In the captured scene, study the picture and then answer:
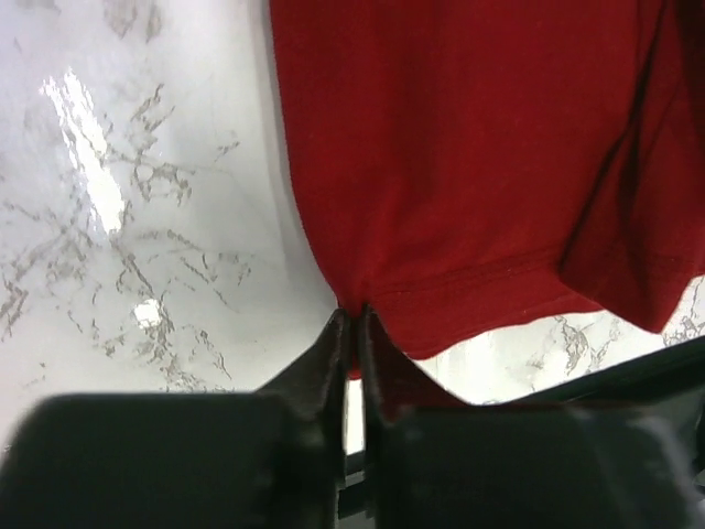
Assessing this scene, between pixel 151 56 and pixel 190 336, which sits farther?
pixel 190 336

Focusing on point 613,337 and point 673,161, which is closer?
point 673,161

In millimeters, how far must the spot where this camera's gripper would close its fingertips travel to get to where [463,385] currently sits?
71

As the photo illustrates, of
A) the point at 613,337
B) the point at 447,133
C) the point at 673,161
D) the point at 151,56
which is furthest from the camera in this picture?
the point at 613,337

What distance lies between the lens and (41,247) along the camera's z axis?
117 millimetres

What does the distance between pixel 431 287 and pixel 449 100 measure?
65 millimetres

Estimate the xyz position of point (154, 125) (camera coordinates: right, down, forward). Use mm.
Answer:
(-54, -38, 114)

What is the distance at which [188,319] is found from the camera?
139 mm

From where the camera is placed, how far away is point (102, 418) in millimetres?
34

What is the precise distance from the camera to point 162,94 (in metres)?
0.11

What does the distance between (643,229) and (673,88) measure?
0.05m

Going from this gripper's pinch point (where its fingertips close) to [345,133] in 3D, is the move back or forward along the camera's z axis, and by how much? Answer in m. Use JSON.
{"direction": "back", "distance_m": 0.019}

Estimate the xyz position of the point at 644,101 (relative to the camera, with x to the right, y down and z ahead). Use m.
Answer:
(0.107, -0.062, 0.160)

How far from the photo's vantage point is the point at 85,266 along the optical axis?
0.12 m

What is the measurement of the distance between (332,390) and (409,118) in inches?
3.53

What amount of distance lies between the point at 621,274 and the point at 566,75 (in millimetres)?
79

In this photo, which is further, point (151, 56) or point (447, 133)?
point (447, 133)

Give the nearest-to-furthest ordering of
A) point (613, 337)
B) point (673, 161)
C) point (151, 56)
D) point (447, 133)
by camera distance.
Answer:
1. point (151, 56)
2. point (447, 133)
3. point (673, 161)
4. point (613, 337)

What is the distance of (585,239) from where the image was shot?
175mm

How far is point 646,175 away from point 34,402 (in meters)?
0.23

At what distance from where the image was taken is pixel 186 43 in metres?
0.11

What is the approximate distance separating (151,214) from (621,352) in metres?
0.22

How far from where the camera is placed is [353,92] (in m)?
0.13

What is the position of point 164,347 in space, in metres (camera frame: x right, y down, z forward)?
(-0.063, 0.026, 0.140)

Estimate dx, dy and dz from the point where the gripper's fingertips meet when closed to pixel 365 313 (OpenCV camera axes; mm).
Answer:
(4, -4, -11)

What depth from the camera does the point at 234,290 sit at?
0.458 feet

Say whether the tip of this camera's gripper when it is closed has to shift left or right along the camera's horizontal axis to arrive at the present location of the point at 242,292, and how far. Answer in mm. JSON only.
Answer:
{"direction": "left", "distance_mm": 36}
